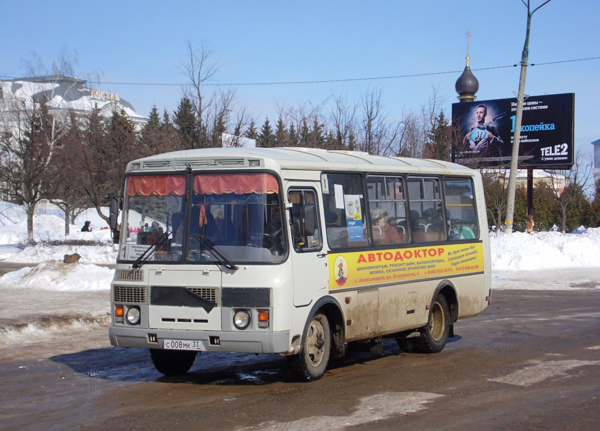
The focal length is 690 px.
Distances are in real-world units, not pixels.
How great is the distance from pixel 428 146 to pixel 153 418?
29854mm

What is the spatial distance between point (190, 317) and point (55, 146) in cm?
3711

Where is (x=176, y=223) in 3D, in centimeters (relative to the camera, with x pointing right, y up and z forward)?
(-143, -10, 792)

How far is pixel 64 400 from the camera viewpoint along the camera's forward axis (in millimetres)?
7566

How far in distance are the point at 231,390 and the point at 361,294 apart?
215 centimetres

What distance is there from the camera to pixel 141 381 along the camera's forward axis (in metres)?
8.52

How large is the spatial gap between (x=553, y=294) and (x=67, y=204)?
120 ft

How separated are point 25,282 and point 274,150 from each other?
44.8 ft

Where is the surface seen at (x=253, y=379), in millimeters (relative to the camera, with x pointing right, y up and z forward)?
(-580, -2041, 8523)

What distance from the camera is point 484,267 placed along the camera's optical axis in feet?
38.6

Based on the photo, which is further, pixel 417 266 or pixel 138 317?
pixel 417 266

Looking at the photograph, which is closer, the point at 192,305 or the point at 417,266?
the point at 192,305

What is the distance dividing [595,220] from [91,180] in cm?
4191

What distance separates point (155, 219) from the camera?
8.05m

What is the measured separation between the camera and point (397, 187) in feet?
33.0

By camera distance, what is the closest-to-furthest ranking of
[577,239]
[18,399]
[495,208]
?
1. [18,399]
2. [577,239]
3. [495,208]

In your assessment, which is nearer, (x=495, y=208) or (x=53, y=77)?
(x=53, y=77)

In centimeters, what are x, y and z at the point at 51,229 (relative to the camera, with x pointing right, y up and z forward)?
(-1891, -105, 5212)

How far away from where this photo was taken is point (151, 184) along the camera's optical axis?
8234mm

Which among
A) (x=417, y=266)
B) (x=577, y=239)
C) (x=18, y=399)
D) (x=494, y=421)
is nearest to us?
(x=494, y=421)

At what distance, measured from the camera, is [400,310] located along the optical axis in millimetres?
9719

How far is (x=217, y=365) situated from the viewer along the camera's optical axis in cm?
954

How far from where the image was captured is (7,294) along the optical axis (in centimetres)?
1750
